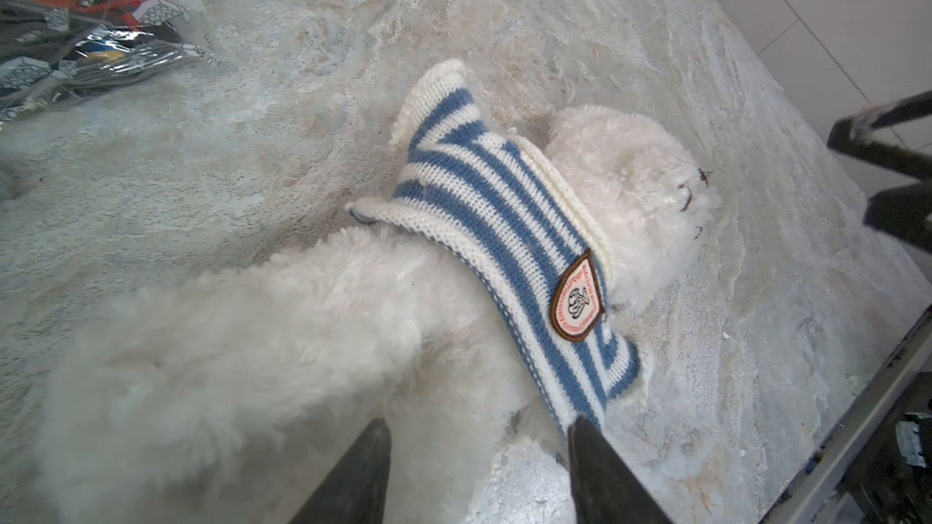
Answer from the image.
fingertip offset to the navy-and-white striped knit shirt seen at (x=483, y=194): right 0 in / up 1 in / forward 3 in
